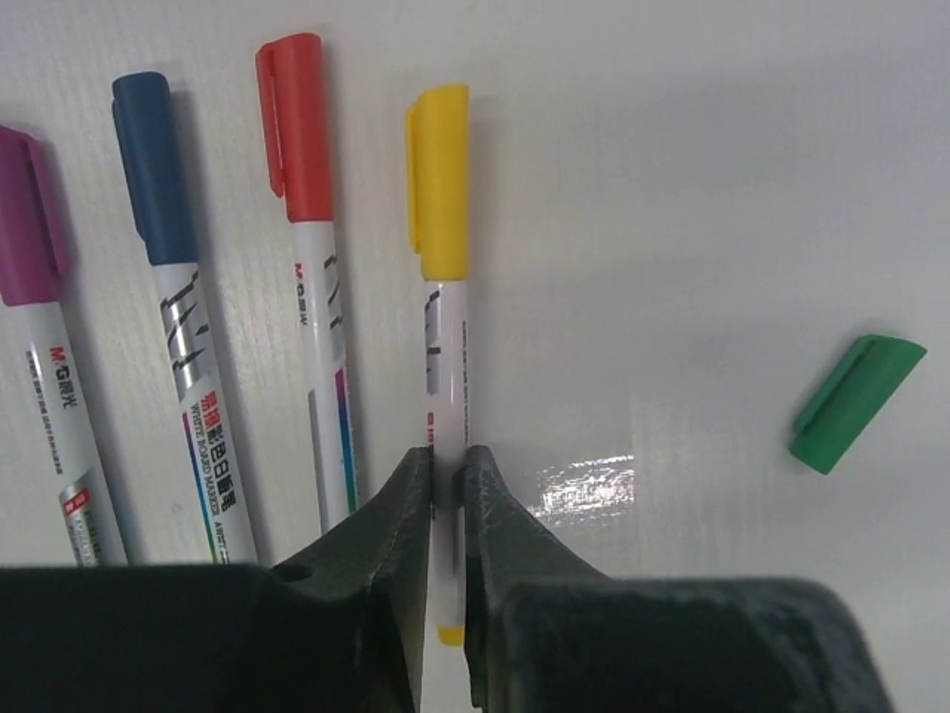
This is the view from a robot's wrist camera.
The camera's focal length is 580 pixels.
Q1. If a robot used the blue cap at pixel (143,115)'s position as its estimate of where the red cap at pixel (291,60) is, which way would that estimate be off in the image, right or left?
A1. left

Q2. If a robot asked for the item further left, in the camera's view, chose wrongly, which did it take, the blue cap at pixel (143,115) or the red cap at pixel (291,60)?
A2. the red cap

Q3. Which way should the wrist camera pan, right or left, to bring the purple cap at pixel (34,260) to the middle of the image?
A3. left

